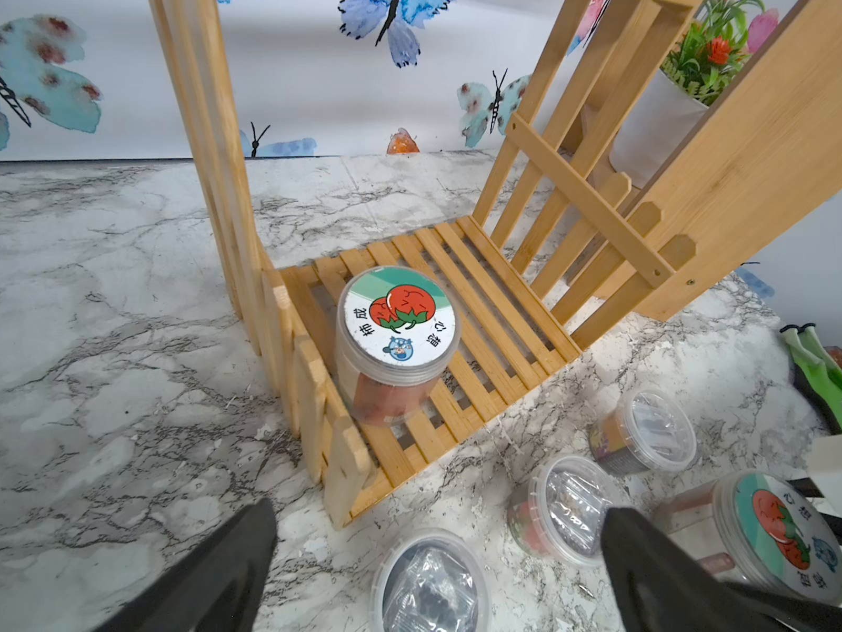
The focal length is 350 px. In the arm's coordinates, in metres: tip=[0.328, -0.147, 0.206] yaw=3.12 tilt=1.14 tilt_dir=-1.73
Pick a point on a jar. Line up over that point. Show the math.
Jar: pixel (399, 323)
Spot straight below the gripper: (360, 577)
Gap right in the image ≈ -0.003 m
Gap up in the image ≈ 0.120 m
Image right, in the arm's axes = (cos(yaw), sin(yaw)) = (cos(3.12), sin(3.12)) = (-1.000, 0.022)
Image up, in the arm's axes = (-sin(yaw), cos(yaw)) = (-0.022, -1.000)
Move = gap right * image right + gap up * image up = -0.003 * (-1.000, 0.022) + 0.120 * (-0.022, -1.000) = (0.000, -0.120) m
Target = tip + move = (0.328, -0.147) + (0.000, -0.120) = (0.328, -0.267) m
Distance to move = sqrt(0.000^2 + (-0.120)^2) = 0.120 m
Already lined up (within 0.02 m)? 0.120 >= 0.02, so no
